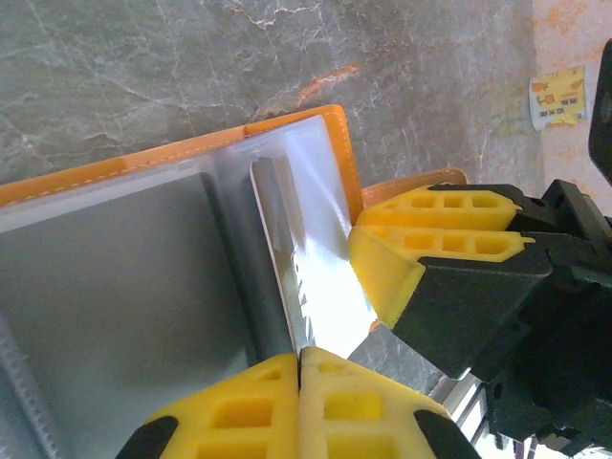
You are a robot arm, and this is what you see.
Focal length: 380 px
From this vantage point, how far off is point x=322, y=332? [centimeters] It's 14.1 cm away.
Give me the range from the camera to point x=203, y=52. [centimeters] Depth: 11.6 cm.
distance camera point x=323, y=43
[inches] Maybe 6.4 in.
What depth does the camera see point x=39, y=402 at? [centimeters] Approximately 8.1 cm.
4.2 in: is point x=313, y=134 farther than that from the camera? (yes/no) Yes.
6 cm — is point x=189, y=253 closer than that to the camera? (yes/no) No.
